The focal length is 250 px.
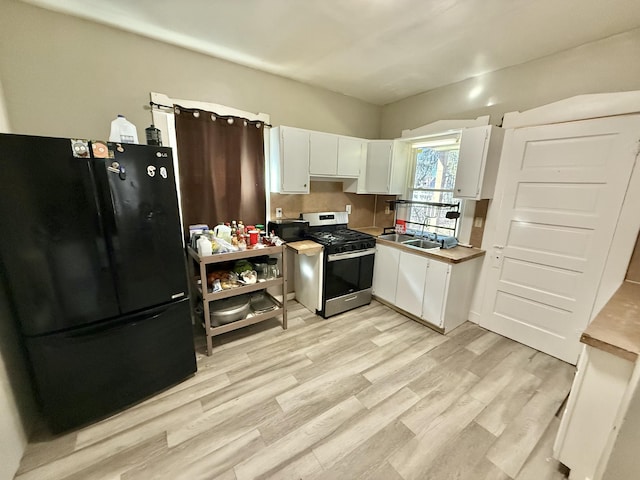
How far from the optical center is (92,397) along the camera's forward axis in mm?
1553

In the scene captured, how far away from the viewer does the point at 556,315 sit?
2.24 meters

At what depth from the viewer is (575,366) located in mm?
2188

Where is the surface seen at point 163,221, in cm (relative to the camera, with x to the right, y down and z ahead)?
(-106, -12, 167)

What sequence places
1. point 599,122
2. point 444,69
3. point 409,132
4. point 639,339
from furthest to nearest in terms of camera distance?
1. point 409,132
2. point 444,69
3. point 599,122
4. point 639,339

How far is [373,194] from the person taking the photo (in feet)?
11.9

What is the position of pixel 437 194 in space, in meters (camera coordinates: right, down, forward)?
(1.49, -0.58, 3.15)

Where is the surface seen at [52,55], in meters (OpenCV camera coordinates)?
(-1.89, -1.30, 1.75)

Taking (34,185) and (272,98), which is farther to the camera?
(272,98)

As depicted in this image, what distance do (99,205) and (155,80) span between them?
53.1 inches

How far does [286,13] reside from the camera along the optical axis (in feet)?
5.48

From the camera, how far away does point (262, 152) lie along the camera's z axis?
271 cm

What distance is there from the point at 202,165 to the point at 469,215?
285cm

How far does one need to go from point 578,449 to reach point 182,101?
3.57 metres

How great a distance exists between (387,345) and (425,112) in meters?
2.78

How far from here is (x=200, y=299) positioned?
2.44m

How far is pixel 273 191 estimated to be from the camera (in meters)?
2.79

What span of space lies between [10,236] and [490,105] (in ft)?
12.5

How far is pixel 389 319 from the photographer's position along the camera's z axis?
288cm

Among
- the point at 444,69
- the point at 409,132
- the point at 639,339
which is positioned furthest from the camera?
the point at 409,132

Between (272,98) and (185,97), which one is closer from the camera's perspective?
(185,97)

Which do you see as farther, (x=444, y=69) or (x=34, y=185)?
(x=444, y=69)

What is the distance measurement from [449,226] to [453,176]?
23.8 inches
